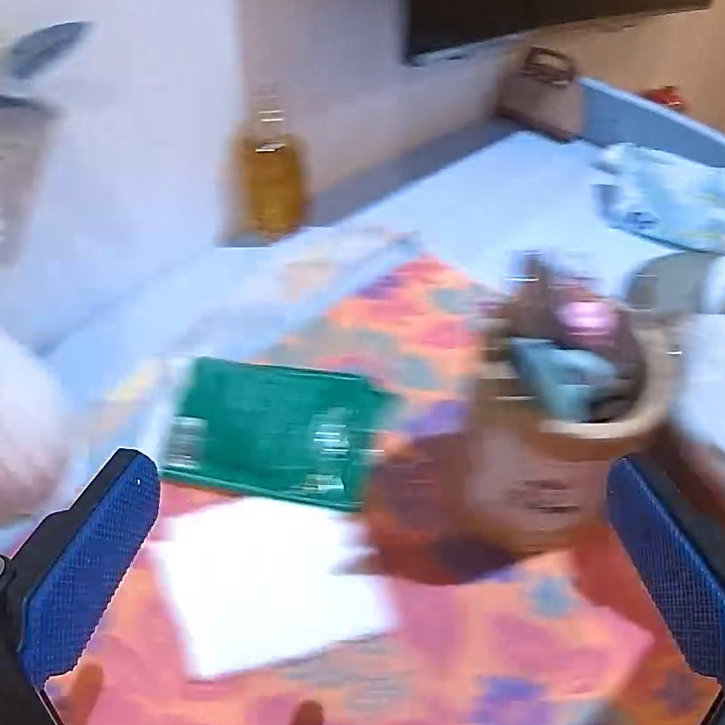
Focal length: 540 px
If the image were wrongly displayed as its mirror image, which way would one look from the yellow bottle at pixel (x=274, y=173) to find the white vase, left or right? right
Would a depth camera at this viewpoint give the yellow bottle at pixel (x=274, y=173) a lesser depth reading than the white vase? no
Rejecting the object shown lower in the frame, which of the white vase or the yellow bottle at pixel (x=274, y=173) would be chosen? the yellow bottle
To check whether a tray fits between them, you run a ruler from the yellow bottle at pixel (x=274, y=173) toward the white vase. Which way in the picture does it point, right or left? left
